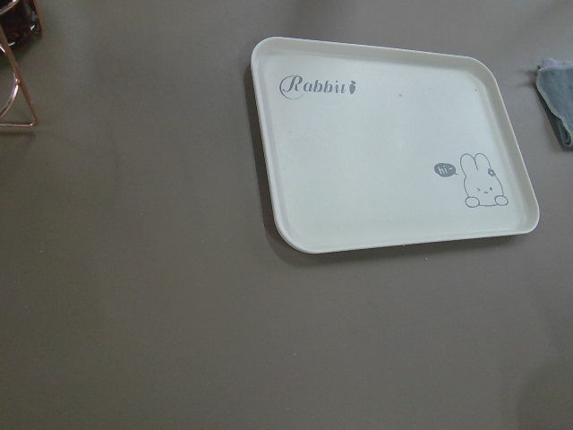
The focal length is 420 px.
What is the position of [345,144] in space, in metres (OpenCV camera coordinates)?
(0.058, -0.072, 0.412)

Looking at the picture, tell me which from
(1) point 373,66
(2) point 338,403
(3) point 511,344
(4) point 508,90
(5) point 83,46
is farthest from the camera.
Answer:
(4) point 508,90

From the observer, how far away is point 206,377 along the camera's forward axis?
306 mm

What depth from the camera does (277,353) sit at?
32.9 cm

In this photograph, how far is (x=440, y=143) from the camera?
45.5 cm

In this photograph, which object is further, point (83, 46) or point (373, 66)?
point (373, 66)

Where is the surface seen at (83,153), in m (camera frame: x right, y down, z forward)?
(-0.160, -0.050, 0.328)

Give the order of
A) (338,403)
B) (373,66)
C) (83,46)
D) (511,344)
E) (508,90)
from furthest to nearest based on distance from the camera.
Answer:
(508,90)
(373,66)
(511,344)
(83,46)
(338,403)

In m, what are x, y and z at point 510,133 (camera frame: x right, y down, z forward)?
(0.262, -0.099, 0.487)

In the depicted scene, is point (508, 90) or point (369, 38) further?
point (508, 90)

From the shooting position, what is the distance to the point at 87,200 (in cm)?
31.8

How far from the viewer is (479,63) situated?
1.667ft

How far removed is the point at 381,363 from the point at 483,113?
1.055ft

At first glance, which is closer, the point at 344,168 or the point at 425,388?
the point at 425,388

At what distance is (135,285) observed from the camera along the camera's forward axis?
31.0cm

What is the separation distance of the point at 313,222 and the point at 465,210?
0.174 metres

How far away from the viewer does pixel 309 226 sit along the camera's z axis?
1.218 ft

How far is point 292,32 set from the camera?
1.432 feet

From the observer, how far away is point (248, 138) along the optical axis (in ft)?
1.247

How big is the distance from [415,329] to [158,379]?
0.223 m

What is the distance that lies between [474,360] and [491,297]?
0.219ft

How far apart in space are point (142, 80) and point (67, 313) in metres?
0.202

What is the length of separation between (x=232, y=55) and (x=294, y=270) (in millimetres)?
215
